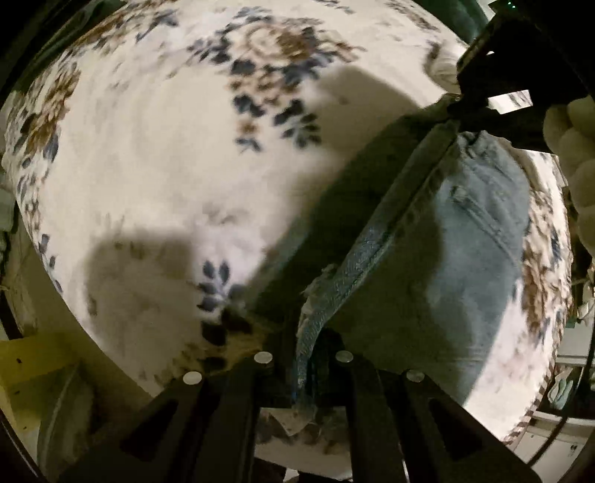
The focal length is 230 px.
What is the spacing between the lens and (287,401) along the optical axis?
70 millimetres

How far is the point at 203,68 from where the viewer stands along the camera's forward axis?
13.8cm

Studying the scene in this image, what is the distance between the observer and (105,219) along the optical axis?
0.431ft

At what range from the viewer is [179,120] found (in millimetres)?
138

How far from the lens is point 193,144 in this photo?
0.141 m

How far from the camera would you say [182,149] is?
0.140m
